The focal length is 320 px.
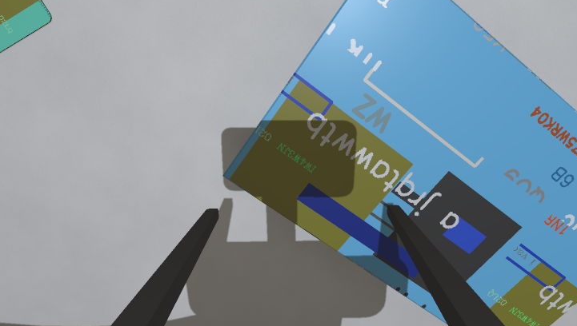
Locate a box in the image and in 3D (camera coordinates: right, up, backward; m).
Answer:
(444, 158), at (0.069, 0.002, -0.137)

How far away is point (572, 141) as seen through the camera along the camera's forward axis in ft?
0.430

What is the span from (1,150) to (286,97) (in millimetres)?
167

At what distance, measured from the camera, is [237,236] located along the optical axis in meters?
0.193

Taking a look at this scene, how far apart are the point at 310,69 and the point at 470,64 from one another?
6.5cm

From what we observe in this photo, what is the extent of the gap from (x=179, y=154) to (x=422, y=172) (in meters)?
0.126

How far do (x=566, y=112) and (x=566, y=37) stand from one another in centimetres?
5.0

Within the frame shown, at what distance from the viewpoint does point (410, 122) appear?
13.4 cm

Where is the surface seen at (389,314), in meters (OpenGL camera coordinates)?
(0.065, -0.097, -0.203)

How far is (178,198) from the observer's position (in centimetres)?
18.9

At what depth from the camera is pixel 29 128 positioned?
7.16 inches

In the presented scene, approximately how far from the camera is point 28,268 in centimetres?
20.9

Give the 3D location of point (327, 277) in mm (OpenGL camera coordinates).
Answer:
(25, -71, -198)

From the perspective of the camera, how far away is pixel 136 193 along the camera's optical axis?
189 mm

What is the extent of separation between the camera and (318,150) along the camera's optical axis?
140mm
